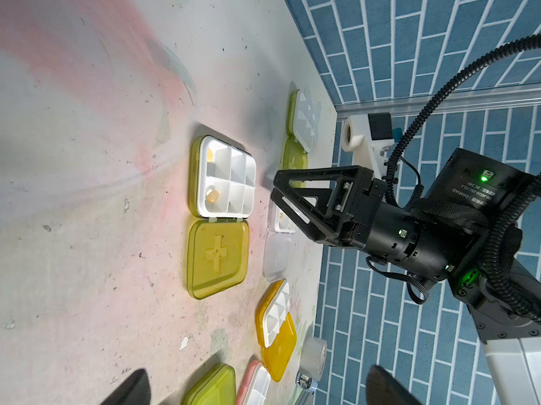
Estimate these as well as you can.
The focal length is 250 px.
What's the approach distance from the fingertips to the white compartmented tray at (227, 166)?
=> about 7.2 in
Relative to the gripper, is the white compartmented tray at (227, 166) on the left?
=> yes
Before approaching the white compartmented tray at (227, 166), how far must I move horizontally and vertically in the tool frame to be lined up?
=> left 1.2 in, up 1.0 in
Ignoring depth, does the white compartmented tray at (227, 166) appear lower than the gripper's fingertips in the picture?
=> no
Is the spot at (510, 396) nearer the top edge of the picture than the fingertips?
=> no
